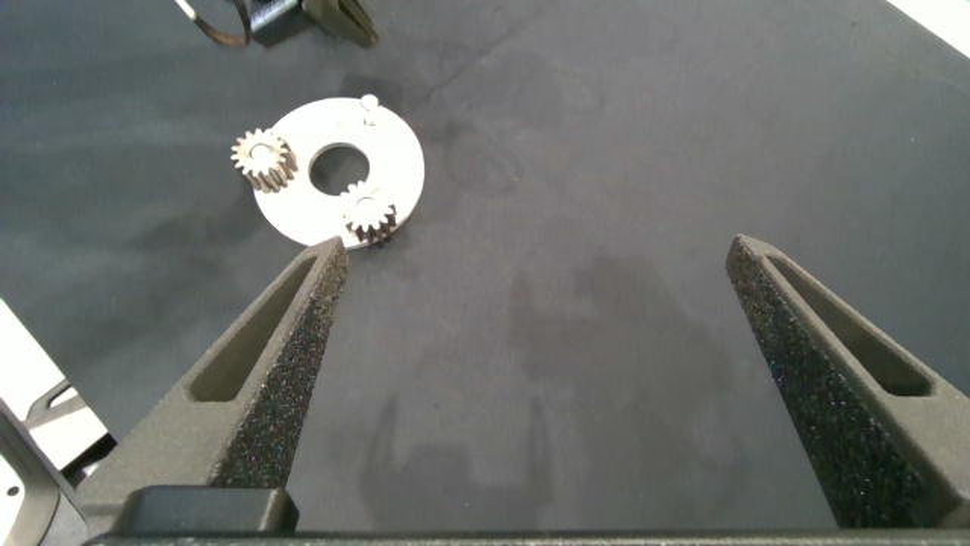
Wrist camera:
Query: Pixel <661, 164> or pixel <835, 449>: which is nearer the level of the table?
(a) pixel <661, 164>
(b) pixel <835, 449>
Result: a
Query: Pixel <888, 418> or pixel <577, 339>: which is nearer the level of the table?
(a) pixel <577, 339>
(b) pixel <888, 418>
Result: a
